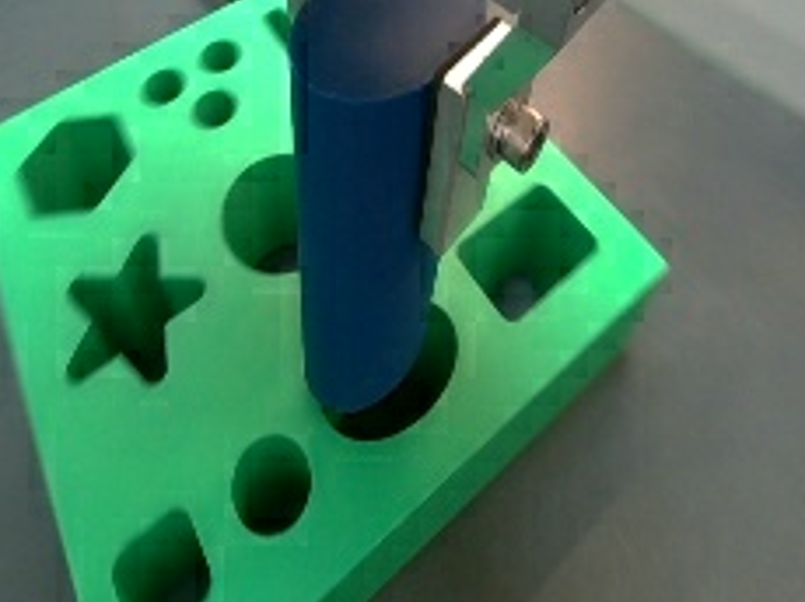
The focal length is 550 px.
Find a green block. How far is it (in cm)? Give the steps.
Pixel: (138, 222)
Endpoints: (27, 113), (434, 533)
Size in pixels = √((434 - 27)² + (533 - 113)²) = 585 px
Actual size ≈ 24.3 cm
Distance = focal length × actual size / size in pixels = 550 × 24.3 / 585 = 22.8 cm
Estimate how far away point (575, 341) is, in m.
0.206
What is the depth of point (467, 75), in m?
0.110
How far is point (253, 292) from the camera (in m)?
0.219
